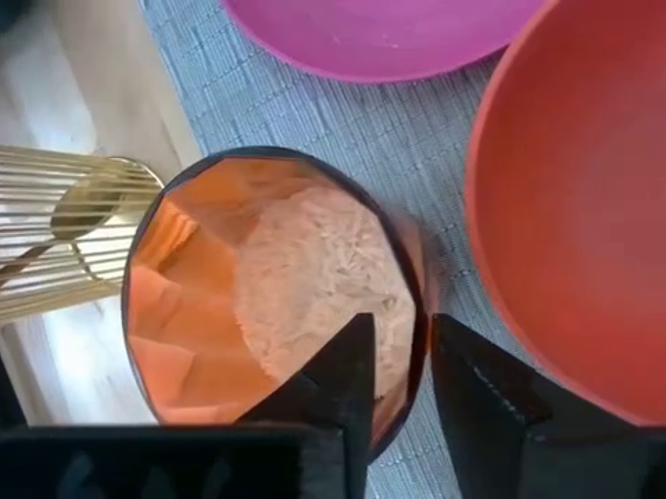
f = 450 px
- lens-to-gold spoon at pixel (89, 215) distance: 220 mm.
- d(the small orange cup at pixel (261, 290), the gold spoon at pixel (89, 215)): 126 mm.
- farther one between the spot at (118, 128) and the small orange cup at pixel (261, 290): The spot at (118, 128).
